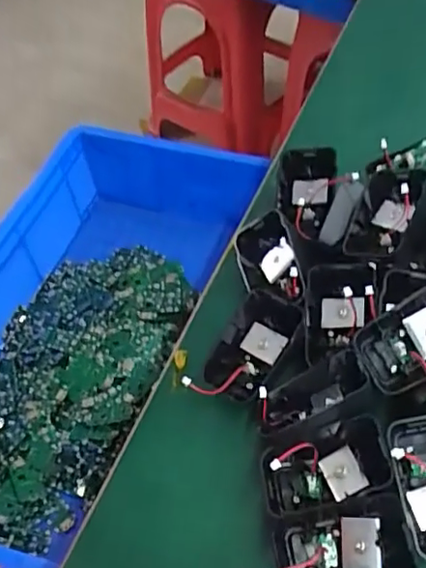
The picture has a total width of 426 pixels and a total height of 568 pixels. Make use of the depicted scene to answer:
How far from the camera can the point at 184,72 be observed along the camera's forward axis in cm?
191.7

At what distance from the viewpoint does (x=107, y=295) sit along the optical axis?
89.4cm

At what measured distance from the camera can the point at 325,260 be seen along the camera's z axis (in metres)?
0.382

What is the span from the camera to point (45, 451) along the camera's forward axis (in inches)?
29.39

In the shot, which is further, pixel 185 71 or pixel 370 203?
pixel 185 71

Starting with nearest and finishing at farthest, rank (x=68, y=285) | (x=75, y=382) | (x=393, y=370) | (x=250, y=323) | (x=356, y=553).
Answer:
(x=356, y=553)
(x=393, y=370)
(x=250, y=323)
(x=75, y=382)
(x=68, y=285)

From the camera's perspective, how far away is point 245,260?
0.413m

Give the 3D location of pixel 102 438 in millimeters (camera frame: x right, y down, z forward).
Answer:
(-142, 198, 742)

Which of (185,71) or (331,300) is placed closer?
(331,300)

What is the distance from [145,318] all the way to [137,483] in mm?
525

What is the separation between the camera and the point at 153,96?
1.687 meters

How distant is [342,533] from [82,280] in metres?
0.703

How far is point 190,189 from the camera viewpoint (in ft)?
3.198

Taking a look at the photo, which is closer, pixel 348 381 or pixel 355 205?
pixel 348 381

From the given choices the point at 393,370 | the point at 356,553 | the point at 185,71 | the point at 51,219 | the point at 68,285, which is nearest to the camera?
the point at 356,553

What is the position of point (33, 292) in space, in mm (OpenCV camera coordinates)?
(-273, 14, 909)

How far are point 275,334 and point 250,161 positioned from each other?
1.875ft

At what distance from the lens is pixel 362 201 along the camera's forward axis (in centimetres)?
40.5

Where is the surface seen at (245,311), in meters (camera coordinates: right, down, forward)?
(0.021, 0.018, 0.370)

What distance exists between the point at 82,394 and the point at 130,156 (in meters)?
0.404

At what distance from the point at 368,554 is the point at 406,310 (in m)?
0.135

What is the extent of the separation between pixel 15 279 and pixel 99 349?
15.6 cm

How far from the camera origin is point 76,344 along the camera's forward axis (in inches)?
32.76
